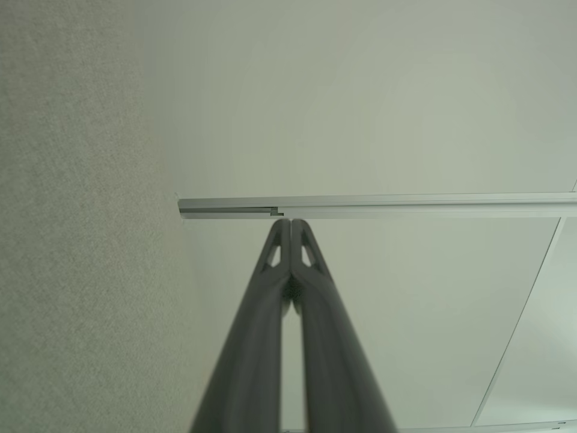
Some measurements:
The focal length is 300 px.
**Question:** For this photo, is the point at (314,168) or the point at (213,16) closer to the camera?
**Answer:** the point at (213,16)

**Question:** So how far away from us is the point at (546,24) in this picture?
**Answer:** 539 millimeters

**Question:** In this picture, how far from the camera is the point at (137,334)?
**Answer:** 296 millimeters

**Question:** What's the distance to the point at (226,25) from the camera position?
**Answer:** 571 millimeters

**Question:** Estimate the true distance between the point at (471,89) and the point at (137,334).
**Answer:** 741 millimeters

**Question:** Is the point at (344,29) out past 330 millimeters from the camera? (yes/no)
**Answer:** yes

